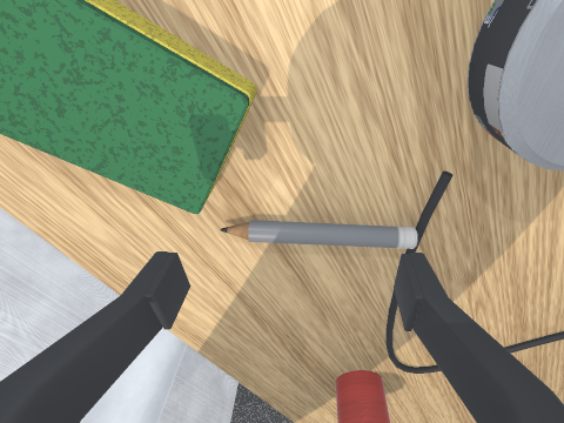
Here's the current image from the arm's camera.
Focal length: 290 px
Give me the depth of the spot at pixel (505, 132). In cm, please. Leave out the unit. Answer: 10.0
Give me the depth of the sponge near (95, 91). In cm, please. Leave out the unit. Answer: 11.6
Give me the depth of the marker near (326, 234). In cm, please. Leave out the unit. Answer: 16.4
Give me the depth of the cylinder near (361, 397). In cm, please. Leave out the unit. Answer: 26.0
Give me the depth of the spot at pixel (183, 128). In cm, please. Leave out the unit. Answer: 12.1
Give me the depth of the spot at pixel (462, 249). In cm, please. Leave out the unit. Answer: 17.6
